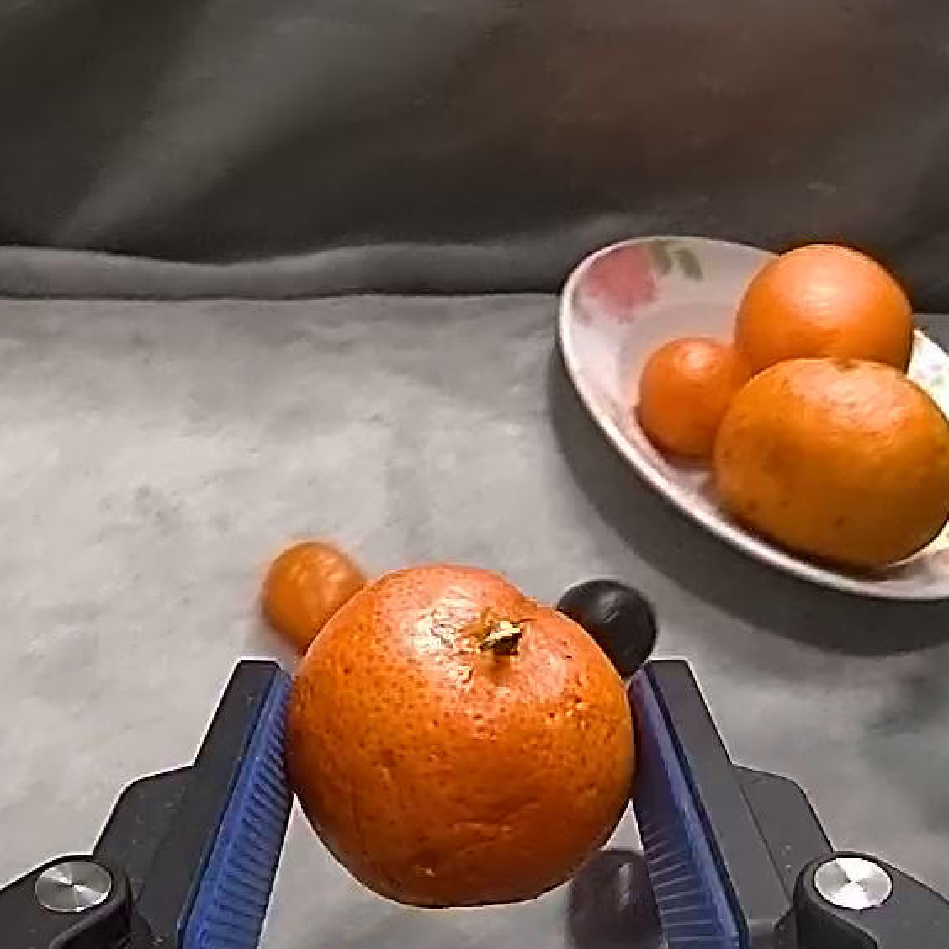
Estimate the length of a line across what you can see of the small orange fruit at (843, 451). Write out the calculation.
Physical span ≈ 5.5 cm
Opposite edges: (809, 554), (873, 362)
Span in the image = √((873 - 809)² + (554 - 362)²) = 202 px
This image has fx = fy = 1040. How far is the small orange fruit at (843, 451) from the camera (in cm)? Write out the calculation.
Distance = focal length × physical span / span in the image = 1040 × 5.5 / 202 = 28.3 cm
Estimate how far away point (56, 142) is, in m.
0.304
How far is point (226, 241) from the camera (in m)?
0.347
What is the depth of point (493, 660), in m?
0.102
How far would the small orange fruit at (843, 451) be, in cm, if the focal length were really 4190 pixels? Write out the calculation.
Distance = focal length × physical span / span in the image = 4190 × 5.5 / 202 = 114.1 cm
